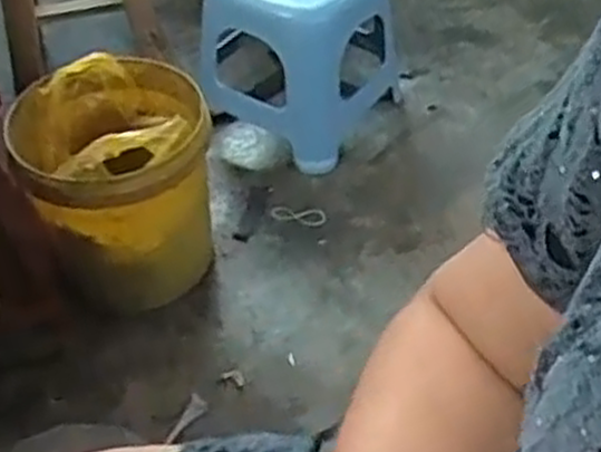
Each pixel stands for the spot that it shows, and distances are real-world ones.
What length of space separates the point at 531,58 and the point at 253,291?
0.855 meters

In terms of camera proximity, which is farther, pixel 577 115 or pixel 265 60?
pixel 265 60

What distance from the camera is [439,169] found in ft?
5.014

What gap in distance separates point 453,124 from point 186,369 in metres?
0.687

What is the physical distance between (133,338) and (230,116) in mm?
516

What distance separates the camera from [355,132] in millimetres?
1547

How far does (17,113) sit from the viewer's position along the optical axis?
119.1 centimetres

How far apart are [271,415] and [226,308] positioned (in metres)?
0.186

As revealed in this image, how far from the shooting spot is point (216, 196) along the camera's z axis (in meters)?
1.470

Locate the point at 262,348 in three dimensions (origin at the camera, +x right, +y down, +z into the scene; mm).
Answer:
(-54, 175, 1262)

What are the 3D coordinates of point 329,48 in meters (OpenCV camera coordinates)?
(0.050, -0.305, 1.472)

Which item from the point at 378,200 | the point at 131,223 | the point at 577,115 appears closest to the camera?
the point at 577,115

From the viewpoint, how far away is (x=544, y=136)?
31.3 cm

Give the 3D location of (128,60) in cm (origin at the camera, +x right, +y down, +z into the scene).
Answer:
(-25.4, -24.5, 128.0)

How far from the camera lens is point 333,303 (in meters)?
1.321

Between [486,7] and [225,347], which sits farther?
[486,7]

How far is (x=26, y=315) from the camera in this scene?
1.220 m

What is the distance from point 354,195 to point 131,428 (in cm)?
52.8

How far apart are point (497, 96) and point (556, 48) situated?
0.770ft

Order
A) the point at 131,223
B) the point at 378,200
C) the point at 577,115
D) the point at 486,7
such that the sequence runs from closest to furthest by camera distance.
the point at 577,115, the point at 131,223, the point at 378,200, the point at 486,7

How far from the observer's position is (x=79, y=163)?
3.604 feet

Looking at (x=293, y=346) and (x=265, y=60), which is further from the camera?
(x=265, y=60)

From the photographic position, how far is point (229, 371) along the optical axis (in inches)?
48.82
